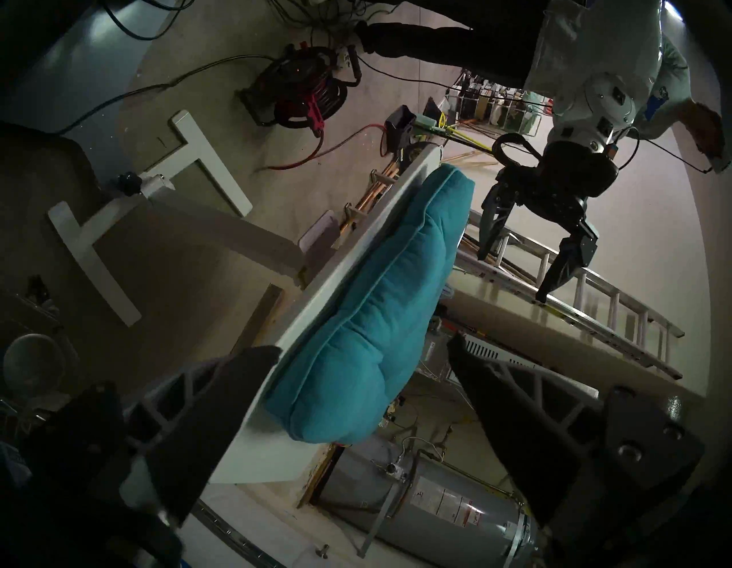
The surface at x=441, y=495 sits 155 cm from the camera.
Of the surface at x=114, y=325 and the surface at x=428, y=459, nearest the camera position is the surface at x=114, y=325.
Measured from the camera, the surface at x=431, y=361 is 197 cm away.
